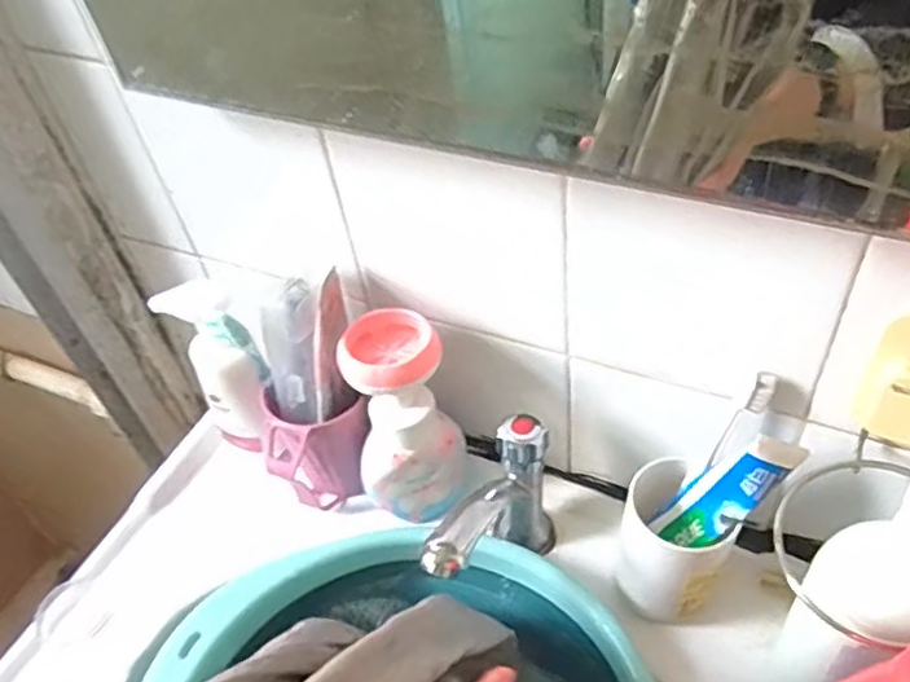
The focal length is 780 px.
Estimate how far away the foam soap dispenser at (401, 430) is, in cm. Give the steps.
Opposite edges: (381, 309), (426, 522)
Physical size ≈ 15.5 cm
Apparent size = √((426 - 381)² + (522 - 309)²) = 218 px
Depth = focal length · physical size / apparent size = 780 · 15.5 / 218 = 55.5 cm
